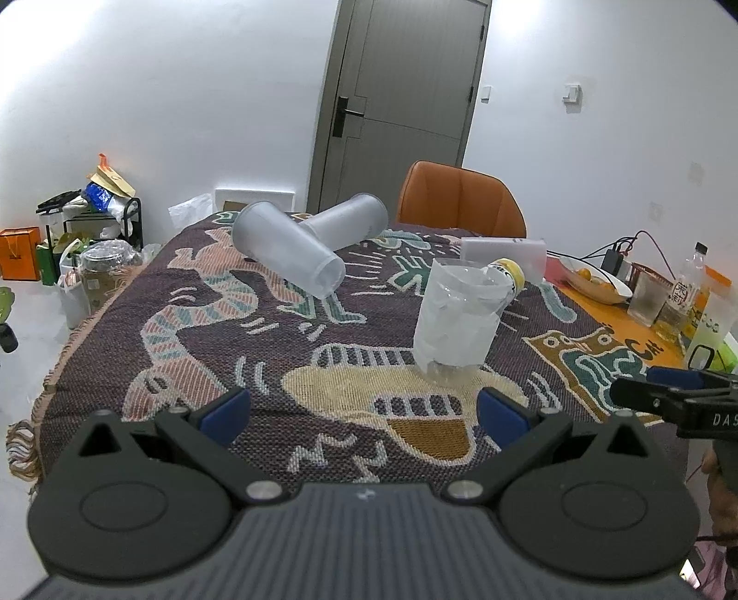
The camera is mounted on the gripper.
The frosted tumbler located at column 265, row 234 — how wide is it in reality? Give it in m. Roughly is fine. Answer: about 0.06 m
